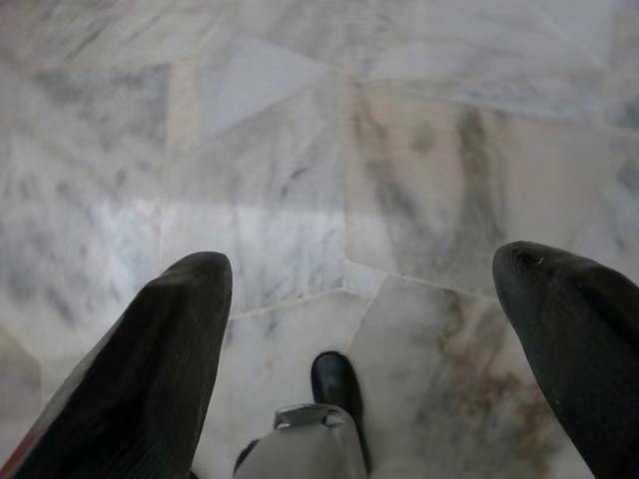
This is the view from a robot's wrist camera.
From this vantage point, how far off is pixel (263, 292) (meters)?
About 0.70 m.

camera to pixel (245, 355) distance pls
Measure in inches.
Estimated at 27 in.

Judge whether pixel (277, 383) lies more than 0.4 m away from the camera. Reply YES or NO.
YES

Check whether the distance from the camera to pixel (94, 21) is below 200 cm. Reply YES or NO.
YES

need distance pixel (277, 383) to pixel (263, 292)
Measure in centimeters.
roughly 15 cm

